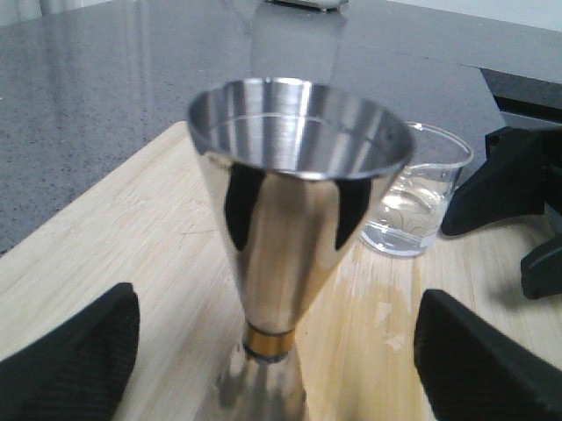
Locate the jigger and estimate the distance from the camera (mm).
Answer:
[290,211], 76 mm

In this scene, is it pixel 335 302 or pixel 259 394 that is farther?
pixel 335 302

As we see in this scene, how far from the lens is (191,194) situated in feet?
0.864

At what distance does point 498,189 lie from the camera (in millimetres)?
251

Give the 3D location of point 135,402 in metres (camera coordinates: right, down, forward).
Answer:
(-0.051, 0.073, 0.153)

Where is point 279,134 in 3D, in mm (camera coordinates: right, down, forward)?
(0, -14, 103)

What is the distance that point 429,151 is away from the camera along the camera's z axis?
0.767 feet

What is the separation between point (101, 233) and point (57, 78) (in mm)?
279

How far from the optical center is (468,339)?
0.091 meters

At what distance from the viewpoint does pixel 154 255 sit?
21.5 centimetres

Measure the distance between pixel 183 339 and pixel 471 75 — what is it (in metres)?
0.616

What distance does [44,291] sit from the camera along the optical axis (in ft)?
0.616

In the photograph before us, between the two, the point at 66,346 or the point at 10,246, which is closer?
the point at 66,346

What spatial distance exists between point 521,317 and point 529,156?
93 millimetres

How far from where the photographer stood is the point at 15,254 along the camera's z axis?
20.3 cm

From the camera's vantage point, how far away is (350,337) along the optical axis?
0.189 metres

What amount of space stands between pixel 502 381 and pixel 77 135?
1.111 feet

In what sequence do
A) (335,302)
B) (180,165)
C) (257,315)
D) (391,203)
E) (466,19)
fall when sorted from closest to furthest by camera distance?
(257,315), (335,302), (391,203), (180,165), (466,19)
